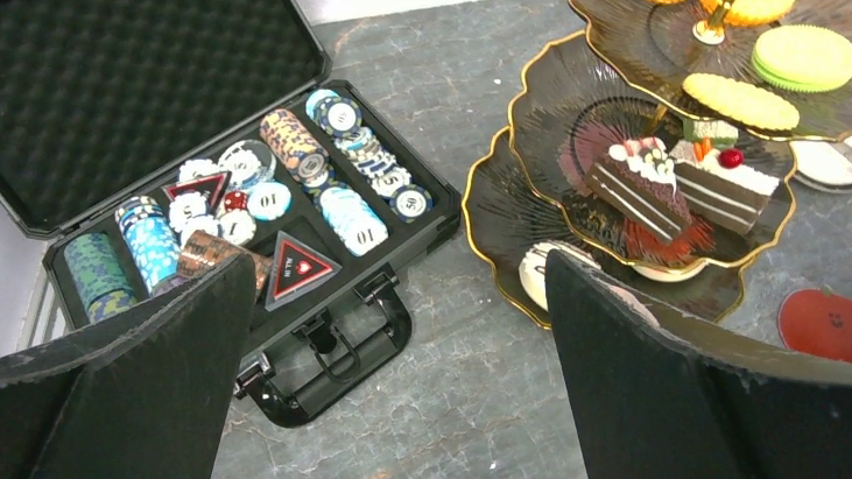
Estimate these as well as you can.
Relative to my fingers, the red coaster near x=830, y=328 is on my right.
Along where the gripper points, the separation between its tips and the red coaster near x=830, y=328 is 9.7 cm.
